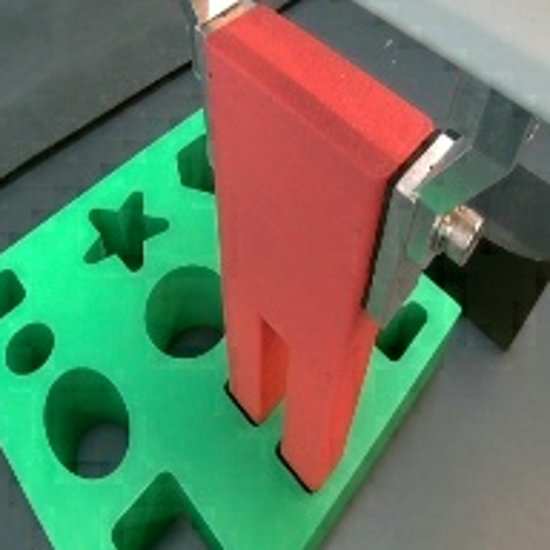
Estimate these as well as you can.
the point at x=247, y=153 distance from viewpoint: 135mm.
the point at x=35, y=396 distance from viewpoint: 234mm.
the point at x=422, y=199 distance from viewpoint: 103mm.
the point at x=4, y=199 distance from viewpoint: 376mm.
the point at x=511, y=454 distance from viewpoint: 274mm.
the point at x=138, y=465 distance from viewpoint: 217mm.
